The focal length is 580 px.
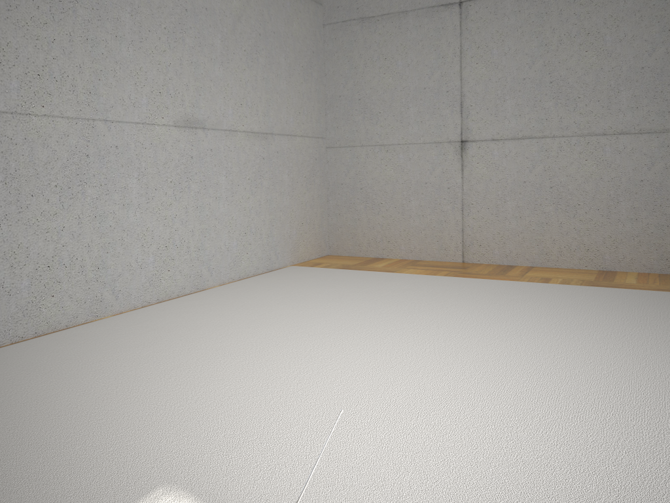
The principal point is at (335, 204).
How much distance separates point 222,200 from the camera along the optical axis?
445 cm

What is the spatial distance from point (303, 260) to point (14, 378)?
127 inches

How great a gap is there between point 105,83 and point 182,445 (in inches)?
95.0

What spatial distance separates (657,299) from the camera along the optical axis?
3.63 metres

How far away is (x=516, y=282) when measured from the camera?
14.0 ft

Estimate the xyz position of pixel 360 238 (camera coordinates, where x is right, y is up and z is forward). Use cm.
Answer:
(26, -32, 572)

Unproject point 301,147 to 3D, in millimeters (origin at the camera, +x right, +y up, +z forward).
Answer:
(-311, 541, 5444)

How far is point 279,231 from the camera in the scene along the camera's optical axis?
16.8 ft

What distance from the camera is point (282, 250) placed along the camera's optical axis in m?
5.17

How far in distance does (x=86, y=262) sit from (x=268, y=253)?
6.01 feet

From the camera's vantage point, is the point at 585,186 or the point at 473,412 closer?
the point at 473,412

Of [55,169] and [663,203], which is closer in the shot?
[55,169]

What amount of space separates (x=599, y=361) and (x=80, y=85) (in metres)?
3.06

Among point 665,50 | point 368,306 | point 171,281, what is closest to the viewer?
point 368,306

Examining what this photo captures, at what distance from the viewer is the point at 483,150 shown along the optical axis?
5.08m

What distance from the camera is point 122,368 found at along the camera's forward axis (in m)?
2.56

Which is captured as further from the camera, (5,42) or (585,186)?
(585,186)

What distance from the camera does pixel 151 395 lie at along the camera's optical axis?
2.23m

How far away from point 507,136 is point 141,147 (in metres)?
3.01

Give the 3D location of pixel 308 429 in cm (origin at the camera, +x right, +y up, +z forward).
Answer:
(-9, -74, 191)

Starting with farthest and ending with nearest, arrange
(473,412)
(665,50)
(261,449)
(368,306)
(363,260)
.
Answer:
(363,260) > (665,50) > (368,306) > (473,412) > (261,449)

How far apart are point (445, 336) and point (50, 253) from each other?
218 centimetres

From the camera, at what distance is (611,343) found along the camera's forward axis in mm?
2754
